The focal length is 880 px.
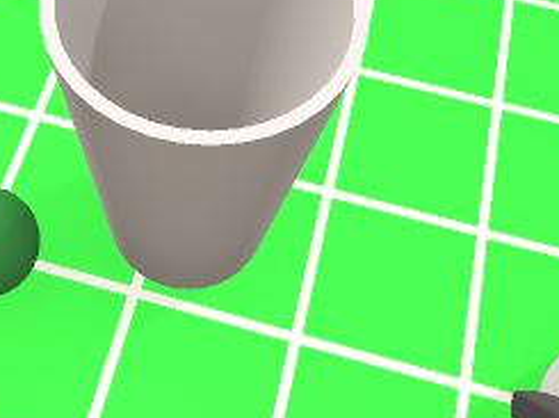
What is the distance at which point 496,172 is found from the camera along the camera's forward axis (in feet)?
0.933

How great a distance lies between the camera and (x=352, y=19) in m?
0.177

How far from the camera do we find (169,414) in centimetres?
23.9

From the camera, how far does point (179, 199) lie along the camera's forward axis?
0.186 metres

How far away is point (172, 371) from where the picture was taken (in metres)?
0.244

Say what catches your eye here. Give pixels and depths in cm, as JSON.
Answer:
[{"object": "cup", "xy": [199, 55], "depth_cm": 23.2}]

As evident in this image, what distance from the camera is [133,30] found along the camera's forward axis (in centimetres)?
21.4

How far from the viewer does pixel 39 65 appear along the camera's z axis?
28.1 cm
